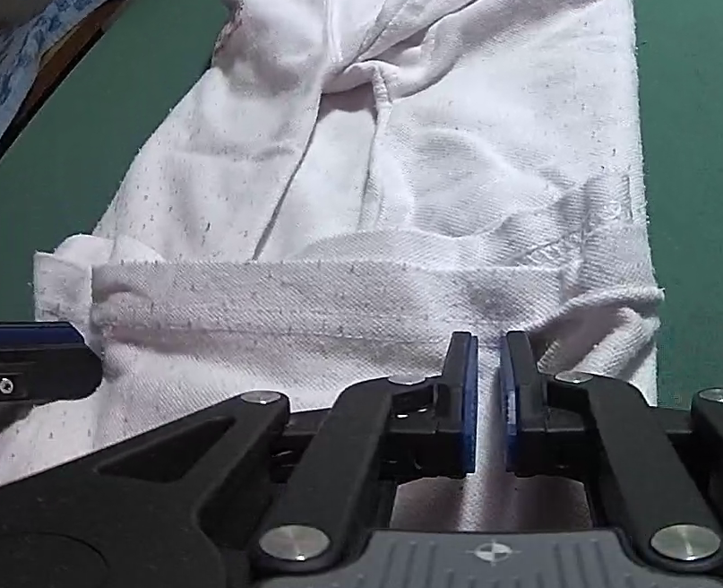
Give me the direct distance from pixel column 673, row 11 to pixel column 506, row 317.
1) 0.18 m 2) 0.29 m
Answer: 1)
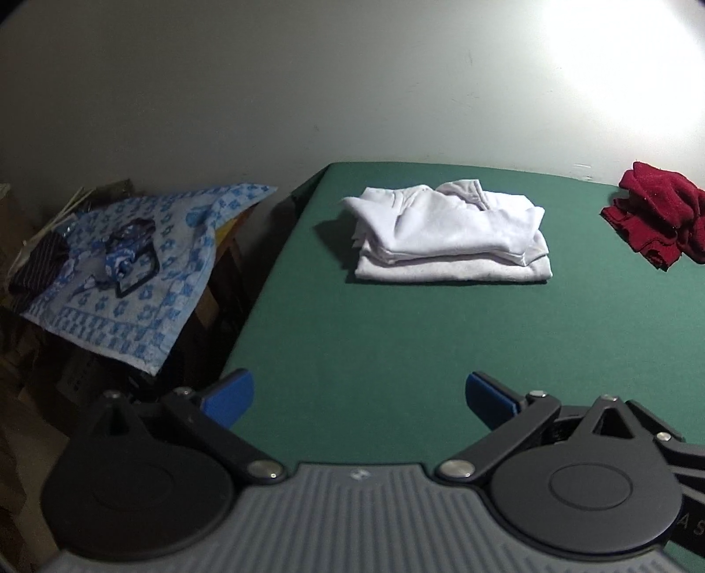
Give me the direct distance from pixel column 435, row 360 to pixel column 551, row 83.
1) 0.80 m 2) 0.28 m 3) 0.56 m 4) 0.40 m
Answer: 3)
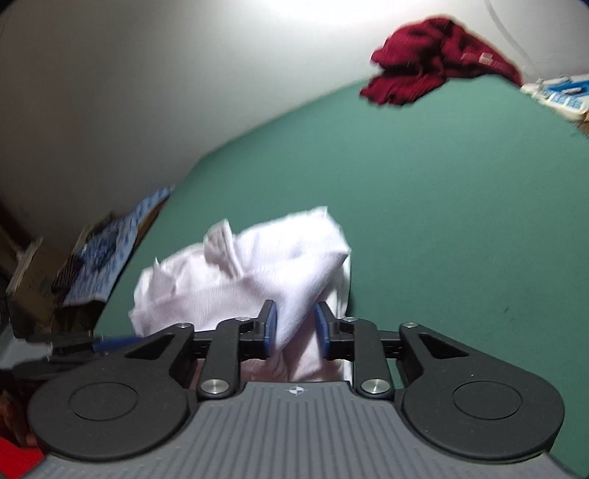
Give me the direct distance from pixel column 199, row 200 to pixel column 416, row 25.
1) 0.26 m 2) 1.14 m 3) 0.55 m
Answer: 3)
